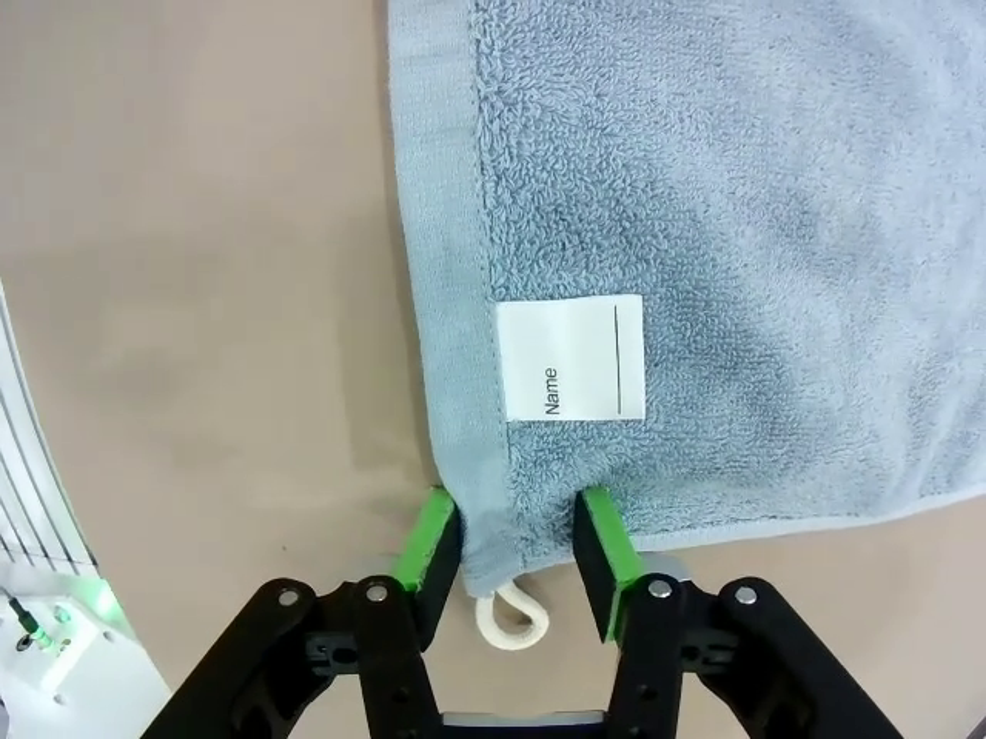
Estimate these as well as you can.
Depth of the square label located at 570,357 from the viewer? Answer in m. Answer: 0.134 m.
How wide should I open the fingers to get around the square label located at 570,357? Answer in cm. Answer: 3.5 cm.
